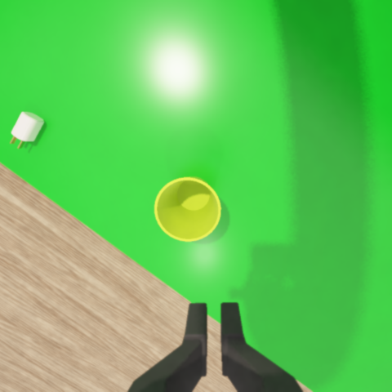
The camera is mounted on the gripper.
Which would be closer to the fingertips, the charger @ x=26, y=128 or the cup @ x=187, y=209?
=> The cup.
